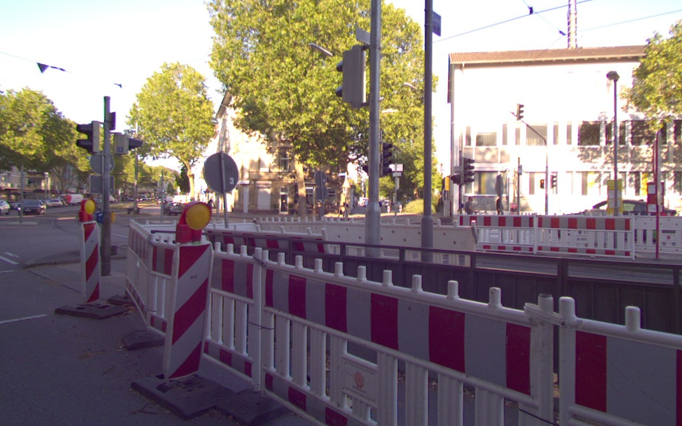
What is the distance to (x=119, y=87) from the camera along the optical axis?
1731cm

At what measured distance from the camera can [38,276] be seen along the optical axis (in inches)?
364

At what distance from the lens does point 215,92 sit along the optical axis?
3734cm

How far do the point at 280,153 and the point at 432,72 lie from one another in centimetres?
4967

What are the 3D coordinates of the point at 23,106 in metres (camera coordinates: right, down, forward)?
(-42.25, -13.83, 64.22)

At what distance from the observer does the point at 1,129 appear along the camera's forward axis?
227 feet

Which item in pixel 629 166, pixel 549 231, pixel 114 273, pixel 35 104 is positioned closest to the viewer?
pixel 114 273

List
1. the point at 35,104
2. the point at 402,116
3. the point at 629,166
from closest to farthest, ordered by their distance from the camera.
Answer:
the point at 629,166, the point at 402,116, the point at 35,104

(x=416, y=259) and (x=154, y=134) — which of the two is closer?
(x=416, y=259)

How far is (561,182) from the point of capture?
36.4 m

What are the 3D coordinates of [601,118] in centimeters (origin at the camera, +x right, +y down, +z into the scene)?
(1959, -687, 3563)

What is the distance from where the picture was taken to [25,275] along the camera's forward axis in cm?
959

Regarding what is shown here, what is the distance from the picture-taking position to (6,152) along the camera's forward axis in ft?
206

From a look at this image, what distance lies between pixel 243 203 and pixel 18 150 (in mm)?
33067

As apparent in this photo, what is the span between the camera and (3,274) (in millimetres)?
9719

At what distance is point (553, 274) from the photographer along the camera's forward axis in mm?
9998

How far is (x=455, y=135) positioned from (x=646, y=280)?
1149 inches

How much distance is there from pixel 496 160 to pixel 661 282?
96.7ft

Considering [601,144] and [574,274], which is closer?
[574,274]

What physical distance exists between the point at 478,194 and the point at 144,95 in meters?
44.4

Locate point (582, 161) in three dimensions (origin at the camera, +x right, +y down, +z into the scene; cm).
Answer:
(1829, -376, 3605)

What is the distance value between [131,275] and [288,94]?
88.9 ft

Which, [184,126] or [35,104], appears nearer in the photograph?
[184,126]
